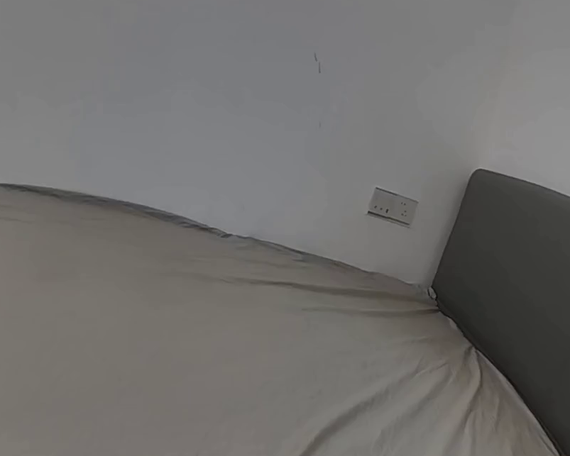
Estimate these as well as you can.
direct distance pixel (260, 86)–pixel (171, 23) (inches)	14.1
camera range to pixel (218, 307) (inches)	32.9
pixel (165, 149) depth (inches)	52.4
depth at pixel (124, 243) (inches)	40.8
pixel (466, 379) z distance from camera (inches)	34.9
